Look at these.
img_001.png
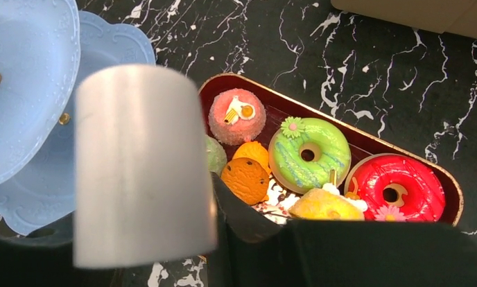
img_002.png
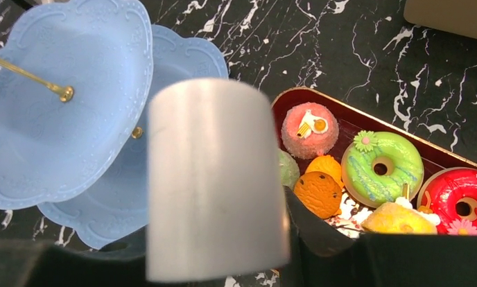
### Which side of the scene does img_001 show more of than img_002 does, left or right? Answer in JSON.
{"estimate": "right"}

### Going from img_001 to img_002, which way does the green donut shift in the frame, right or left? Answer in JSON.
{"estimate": "right"}

